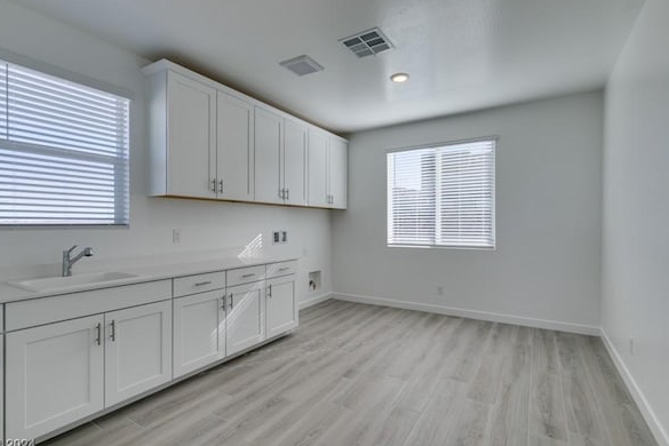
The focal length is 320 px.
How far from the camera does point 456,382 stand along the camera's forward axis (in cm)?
264

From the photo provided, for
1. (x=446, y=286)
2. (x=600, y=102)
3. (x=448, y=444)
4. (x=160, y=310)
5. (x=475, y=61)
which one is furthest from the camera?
(x=446, y=286)

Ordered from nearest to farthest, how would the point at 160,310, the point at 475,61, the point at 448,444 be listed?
1. the point at 448,444
2. the point at 160,310
3. the point at 475,61

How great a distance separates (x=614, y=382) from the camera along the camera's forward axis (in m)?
2.62

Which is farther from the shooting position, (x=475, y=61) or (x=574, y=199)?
(x=574, y=199)

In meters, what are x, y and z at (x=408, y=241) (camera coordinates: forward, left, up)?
(4.81, -1.10, -0.28)

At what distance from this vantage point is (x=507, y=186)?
13.3 ft

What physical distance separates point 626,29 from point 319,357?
3.67m

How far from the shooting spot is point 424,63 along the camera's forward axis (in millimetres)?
2931

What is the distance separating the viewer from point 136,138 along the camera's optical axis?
2.79 meters

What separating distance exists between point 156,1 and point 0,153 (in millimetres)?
1417

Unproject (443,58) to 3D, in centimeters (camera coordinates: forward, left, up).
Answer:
(285, -97, 146)

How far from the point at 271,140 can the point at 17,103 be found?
6.88ft

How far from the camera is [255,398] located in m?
2.41

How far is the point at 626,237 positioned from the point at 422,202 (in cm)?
239

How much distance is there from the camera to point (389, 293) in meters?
4.93

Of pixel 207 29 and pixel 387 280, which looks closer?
pixel 207 29

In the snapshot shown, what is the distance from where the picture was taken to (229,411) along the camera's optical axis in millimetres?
2249

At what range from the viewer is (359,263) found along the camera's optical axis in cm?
521

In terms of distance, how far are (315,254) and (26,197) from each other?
3439mm

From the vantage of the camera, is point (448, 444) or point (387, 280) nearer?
point (448, 444)

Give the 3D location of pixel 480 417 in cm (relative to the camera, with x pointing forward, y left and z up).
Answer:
(218, -97, -129)

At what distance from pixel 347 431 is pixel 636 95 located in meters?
3.10
